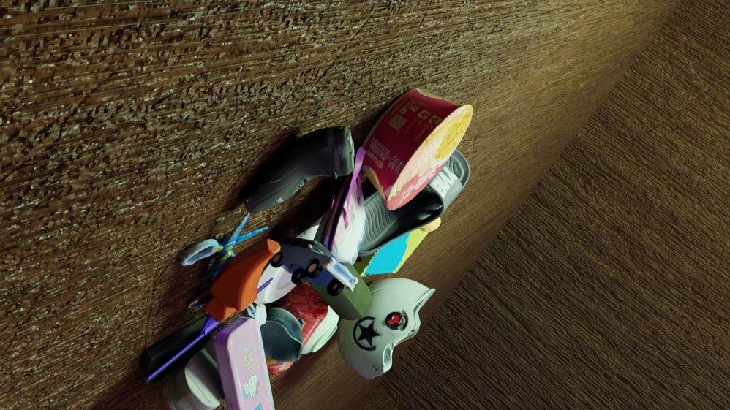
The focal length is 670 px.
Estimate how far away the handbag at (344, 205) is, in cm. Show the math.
Edges: (365, 151), (330, 251)
True span across the line of sight ≈ 14.4 cm
Span in pixels = sqrt((365 - 330)^2 + (251 - 151)^2) = 106 px
Distance = focal length * true span / span in pixels = 670 * 14.4 / 106 = 91.0 cm
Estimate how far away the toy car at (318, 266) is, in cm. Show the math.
Edges: (288, 238), (352, 290)
True span across the line of sight ≈ 10.8 cm
Span in pixels = sqrt((352 - 288)^2 + (290 - 238)^2) = 82 px
Distance = focal length * true span / span in pixels = 670 * 10.8 / 82 = 88.2 cm
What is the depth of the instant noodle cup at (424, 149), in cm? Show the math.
Edges: (467, 105), (388, 210)
True span across the line of sight ≈ 18.5 cm
Span in pixels = sqrt((467 - 388)^2 + (210 - 105)^2) = 131 px
Distance = focal length * true span / span in pixels = 670 * 18.5 / 131 = 94.6 cm
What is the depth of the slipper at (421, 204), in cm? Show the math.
Edges: (459, 151), (359, 256)
True span across the line of sight ≈ 22.7 cm
Span in pixels = sqrt((459 - 359)^2 + (256 - 151)^2) = 145 px
Distance = focal length * true span / span in pixels = 670 * 22.7 / 145 = 104.9 cm
